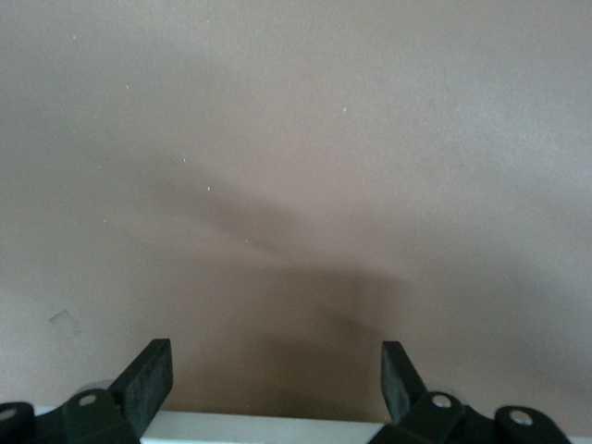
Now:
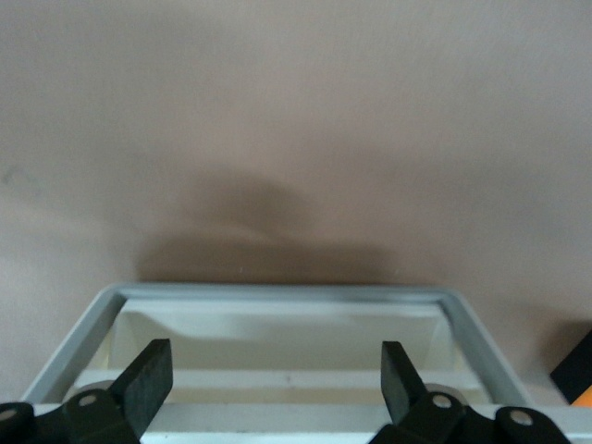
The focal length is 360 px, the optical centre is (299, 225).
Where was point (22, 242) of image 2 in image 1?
[54, 372]
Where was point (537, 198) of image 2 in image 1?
[507, 366]
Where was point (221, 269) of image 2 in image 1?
[230, 406]
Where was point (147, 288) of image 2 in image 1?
[162, 421]
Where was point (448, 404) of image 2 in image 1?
on the gripper
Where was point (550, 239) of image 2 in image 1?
[520, 399]
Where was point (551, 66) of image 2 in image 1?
[512, 271]
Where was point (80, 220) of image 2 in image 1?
[110, 357]
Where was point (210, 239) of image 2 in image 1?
[224, 380]
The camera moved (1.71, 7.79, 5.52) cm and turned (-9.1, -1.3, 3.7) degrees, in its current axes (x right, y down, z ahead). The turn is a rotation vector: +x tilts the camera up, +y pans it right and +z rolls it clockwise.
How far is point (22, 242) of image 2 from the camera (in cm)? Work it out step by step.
Same point in image 1: (54, 372)
Lens distortion: small
Without the rotation = (54, 372) rotated by (9.1, 1.3, -3.7) degrees = (86, 321)
Shift in y = 321 - 242 = 79 px
Pixels from centre = 321 - 225 = 96 px
Depth = (focal length × move down - pixels from centre × move ahead) / shift = (360 × 7.79 - 96 × 5.52) / 79 = (2804.4 - 529.92) / 79 = 2274.48 / 79 = 28.8 cm
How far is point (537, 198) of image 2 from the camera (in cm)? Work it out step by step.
Same point in image 1: (507, 366)
Lens distortion: small
Without the rotation = (507, 366) rotated by (9.1, 1.3, -3.7) degrees = (515, 292)
Shift in y = 292 - 198 = 94 px
Pixels from centre = 292 - 225 = 67 px
Depth = (focal length × move down - pixels from centre × move ahead) / shift = (360 × 7.79 - 67 × 5.52) / 94 = (2804.4 - 369.84) / 94 = 2434.56 / 94 = 25.9 cm
